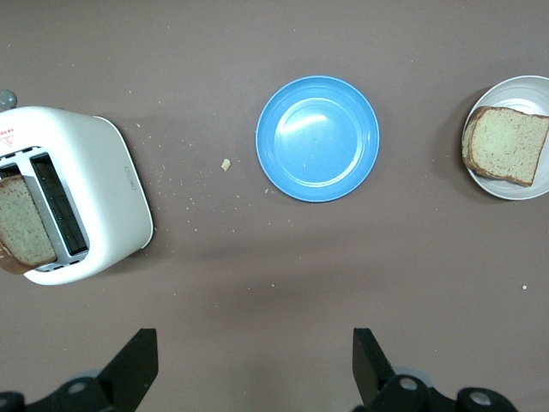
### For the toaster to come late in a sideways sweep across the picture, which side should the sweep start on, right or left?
right

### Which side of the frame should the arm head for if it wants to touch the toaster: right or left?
left

